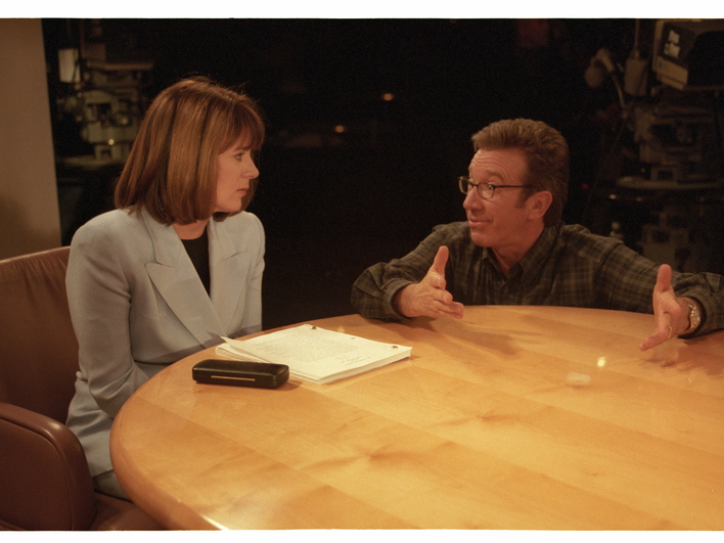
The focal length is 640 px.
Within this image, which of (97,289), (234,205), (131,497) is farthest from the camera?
(234,205)

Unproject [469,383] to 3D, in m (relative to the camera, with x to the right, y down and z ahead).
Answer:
(0.20, 0.20, 1.15)

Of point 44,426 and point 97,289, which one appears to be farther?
point 97,289

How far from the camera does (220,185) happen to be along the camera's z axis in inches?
61.5

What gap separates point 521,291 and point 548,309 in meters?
0.16

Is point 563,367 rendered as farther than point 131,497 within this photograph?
Yes

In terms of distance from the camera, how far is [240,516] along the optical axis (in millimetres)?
752

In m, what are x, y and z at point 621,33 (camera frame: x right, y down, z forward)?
(0.59, -0.54, 1.44)

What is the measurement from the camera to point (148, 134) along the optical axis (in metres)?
1.51

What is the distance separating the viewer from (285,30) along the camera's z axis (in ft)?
4.99

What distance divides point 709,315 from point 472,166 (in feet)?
2.19

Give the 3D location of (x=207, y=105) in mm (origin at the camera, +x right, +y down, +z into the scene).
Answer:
(-362, -387, 1500)

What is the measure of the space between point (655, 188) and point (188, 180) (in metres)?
1.14

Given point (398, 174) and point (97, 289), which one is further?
point (398, 174)

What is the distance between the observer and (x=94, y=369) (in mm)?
1377

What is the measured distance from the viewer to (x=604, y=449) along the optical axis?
90cm

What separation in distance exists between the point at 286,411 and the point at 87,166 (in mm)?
884

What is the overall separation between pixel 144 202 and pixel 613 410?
1.09 m

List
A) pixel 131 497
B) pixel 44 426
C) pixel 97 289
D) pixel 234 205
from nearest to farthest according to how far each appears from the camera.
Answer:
pixel 131 497
pixel 44 426
pixel 97 289
pixel 234 205

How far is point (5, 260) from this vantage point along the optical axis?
1412 mm

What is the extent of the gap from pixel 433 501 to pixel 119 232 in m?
0.95

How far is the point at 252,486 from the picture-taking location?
2.66 feet

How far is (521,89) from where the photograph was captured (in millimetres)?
1574
